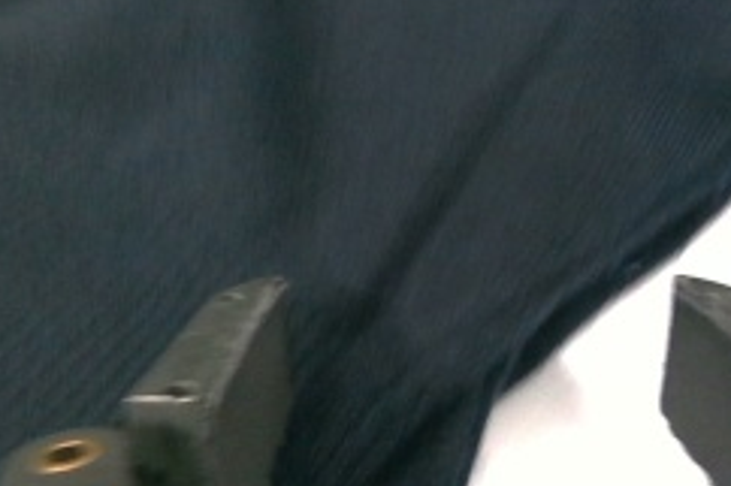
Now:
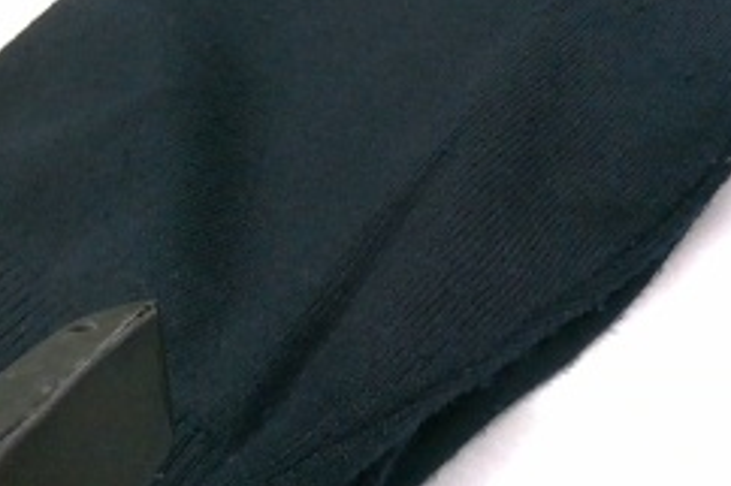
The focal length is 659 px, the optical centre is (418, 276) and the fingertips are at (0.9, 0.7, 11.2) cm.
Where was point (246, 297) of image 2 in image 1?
[342, 177]
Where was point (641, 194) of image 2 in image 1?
out of view
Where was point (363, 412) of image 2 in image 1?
[499, 294]
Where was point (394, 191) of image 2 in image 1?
[501, 62]
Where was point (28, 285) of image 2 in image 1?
[89, 164]
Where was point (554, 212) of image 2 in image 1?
[681, 84]
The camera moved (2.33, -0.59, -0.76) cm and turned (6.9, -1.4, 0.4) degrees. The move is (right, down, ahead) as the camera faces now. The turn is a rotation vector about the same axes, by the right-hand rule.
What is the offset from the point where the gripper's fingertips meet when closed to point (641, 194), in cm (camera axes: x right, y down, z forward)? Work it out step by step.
In image 1: out of view, so can't triangulate
Depth ≈ 15.0 cm
Right of the camera = (x - centre x) × depth / focal length = (641 - 418) × 15.0 / 659 = 5.1 cm
Down from the camera = (y - centre y) × depth / focal length = (194 - 276) × 15.0 / 659 = -1.9 cm
From the fingertips = (right, down, depth) - fingertips = (5.1, -1.9, 15.0) - (0.9, 0.7, 11.2) = (4.2, -2.6, 3.8) cm
Between the fingers? no
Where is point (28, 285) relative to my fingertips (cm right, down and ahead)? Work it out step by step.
In image 1: (89, 164)
Lens distortion: small
Without the rotation = (89, 164) rotated by (-6.9, 1.4, -0.4) degrees = (112, 247)
Disparity in x = 112 - 28 = 84 px
Pixels from centre = 112 - 418 = -306 px
Depth = (focal length × move right - pixels from centre × move ahead) / disparity = (659 × 2.33 - (-306) × (-0.76)) / 84 = (1535.47 - 232.56) / 84 = 1302.91 / 84 = 15.5 cm
Right of the camera = (x - centre x) × depth / focal length = (28 - 418) × 15.5 / 659 = -9.2 cm
Down from the camera = (y - centre y) × depth / focal length = (285 - 276) × 15.5 / 659 = 0.2 cm
From the fingertips = (right, down, depth) - fingertips = (-9.2, 0.2, 15.5) - (0.9, 0.7, 11.2) = (-10.1, -0.5, 4.3) cm
Between the fingers? no
